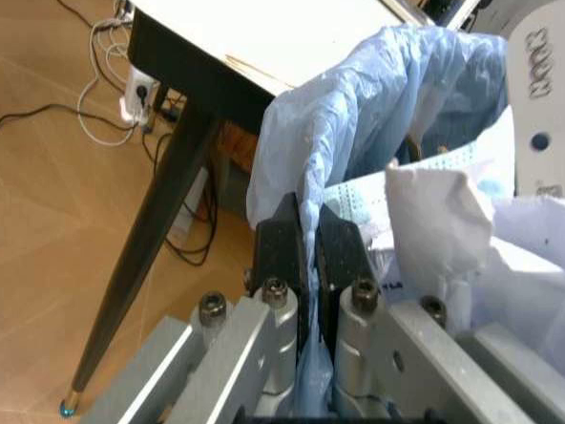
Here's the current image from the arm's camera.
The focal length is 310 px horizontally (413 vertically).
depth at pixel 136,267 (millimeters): 439
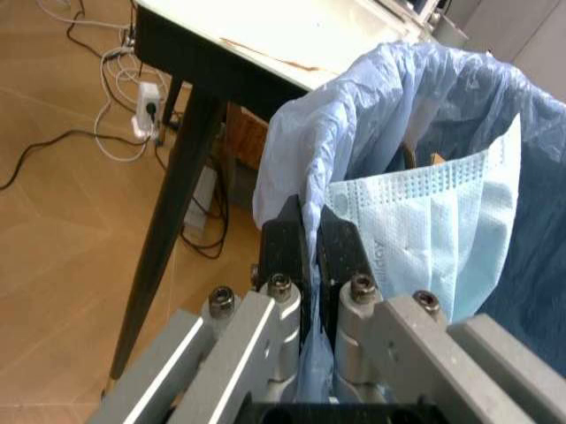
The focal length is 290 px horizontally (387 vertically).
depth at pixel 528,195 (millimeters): 185
